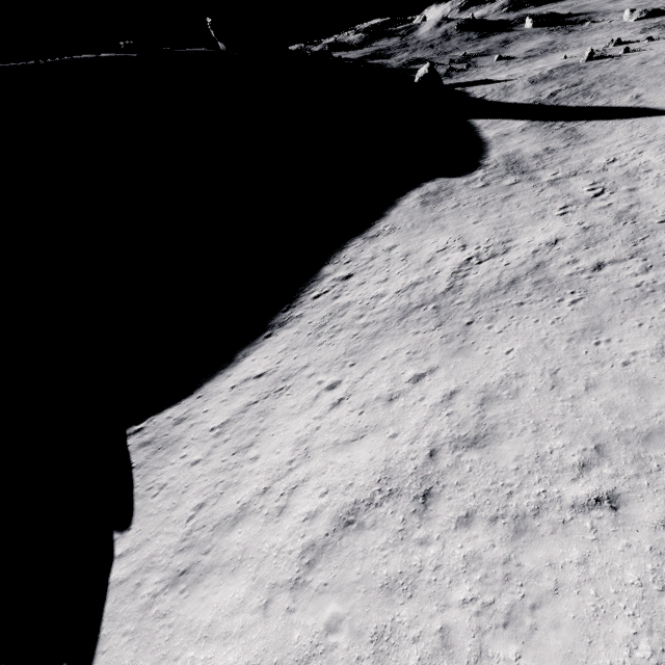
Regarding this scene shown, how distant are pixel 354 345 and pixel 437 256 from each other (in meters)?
8.12

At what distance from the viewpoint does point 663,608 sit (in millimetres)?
6090

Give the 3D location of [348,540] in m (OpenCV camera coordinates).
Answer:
(0.43, 5.53, 8.83)

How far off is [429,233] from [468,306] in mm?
8530

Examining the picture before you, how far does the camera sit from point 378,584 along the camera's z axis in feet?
25.7

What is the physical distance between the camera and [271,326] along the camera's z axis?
18750mm

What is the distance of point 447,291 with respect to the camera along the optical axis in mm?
16391

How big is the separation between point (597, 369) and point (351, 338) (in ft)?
30.4

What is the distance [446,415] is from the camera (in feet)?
35.9

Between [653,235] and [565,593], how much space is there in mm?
16273

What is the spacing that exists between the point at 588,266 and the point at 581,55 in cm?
6627

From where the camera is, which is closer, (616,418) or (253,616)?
(253,616)

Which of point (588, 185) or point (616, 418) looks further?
point (588, 185)

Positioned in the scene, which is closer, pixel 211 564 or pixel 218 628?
pixel 218 628

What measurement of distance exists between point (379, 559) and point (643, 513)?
19.5ft

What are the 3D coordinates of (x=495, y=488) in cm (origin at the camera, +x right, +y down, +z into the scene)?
(424, 407, 866)

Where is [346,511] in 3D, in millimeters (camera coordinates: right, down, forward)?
(399, 5100, 9461)

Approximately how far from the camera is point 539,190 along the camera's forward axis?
22719mm

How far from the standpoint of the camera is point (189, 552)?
9930mm

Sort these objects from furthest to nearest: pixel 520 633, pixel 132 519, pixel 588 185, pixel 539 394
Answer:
pixel 588 185 > pixel 132 519 > pixel 539 394 > pixel 520 633

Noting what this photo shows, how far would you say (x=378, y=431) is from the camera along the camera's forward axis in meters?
11.3

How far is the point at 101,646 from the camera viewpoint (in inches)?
331

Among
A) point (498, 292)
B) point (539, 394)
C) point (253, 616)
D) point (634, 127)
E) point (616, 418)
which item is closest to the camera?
point (253, 616)
